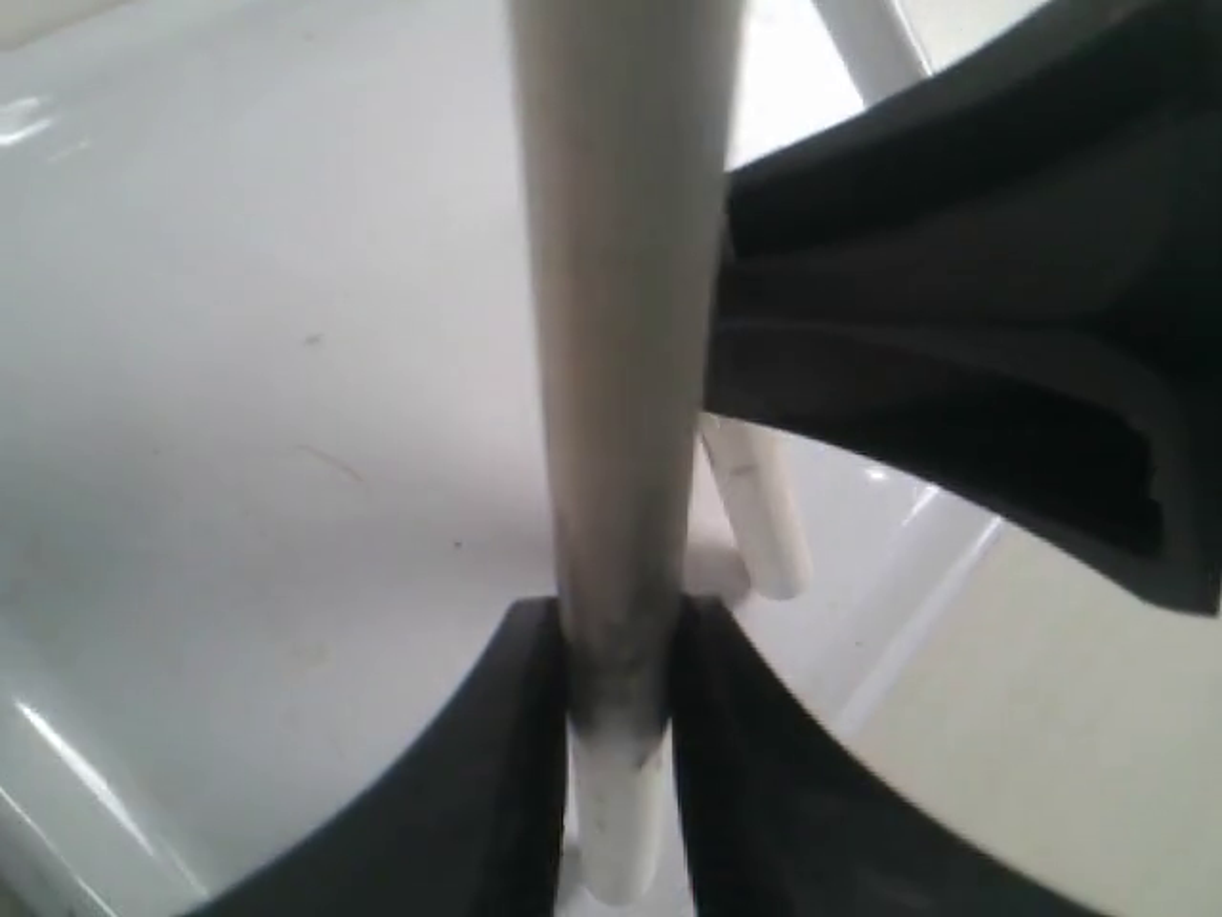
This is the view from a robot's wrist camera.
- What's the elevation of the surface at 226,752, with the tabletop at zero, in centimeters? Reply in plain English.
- Relative to the tabletop, the height of the surface at 226,752 is 0.0 cm.
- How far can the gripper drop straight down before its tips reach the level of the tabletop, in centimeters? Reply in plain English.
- The tool tip's height over the tabletop is 6.7 cm.
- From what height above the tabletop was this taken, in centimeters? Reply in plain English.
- The lens's height over the tabletop is 16.9 cm.
